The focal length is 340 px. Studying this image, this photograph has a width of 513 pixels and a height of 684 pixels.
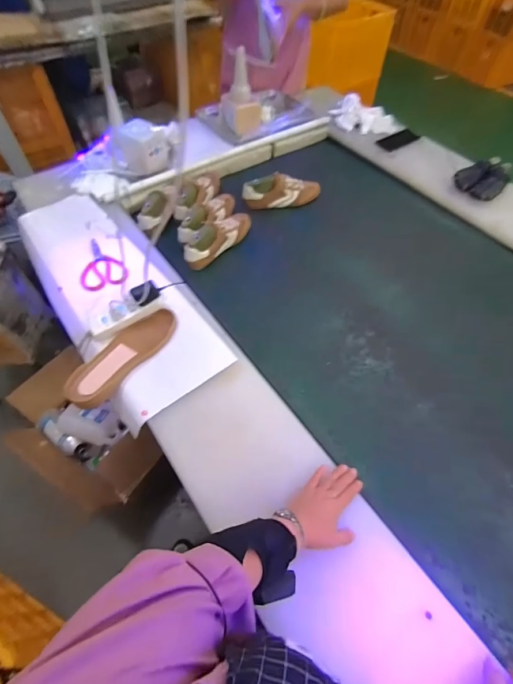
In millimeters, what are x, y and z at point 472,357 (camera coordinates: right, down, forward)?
(637, 45, 1016)

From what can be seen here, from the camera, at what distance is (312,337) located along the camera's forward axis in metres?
0.867

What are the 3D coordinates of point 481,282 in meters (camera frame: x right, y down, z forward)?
(0.674, -0.177, 1.030)

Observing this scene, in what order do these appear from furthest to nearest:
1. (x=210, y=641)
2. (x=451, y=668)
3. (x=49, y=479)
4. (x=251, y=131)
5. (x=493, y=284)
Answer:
(x=251, y=131), (x=49, y=479), (x=493, y=284), (x=451, y=668), (x=210, y=641)

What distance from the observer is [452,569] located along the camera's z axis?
1.956ft

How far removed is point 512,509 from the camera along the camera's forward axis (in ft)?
2.082

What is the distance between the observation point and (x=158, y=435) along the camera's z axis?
63.9 centimetres

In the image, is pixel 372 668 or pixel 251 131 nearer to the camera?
pixel 372 668

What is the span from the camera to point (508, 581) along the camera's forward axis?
575 mm

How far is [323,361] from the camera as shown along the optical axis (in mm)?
850

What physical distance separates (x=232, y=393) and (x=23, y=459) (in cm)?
89.6

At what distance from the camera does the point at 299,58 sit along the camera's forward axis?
4.649 ft

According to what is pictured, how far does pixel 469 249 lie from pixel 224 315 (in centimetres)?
80.3

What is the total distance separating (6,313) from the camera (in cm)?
111.1

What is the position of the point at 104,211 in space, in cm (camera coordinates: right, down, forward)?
(-45.6, -39.0, 103.3)

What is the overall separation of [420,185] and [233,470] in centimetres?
113.9

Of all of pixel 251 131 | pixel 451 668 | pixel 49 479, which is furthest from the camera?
pixel 251 131

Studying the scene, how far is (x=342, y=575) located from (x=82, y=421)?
3.086 feet

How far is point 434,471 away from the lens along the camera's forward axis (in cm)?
67.6

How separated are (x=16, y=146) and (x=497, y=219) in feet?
7.673

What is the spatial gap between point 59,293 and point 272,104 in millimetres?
1206

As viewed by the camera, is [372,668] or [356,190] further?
[356,190]

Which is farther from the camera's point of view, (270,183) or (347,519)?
(270,183)
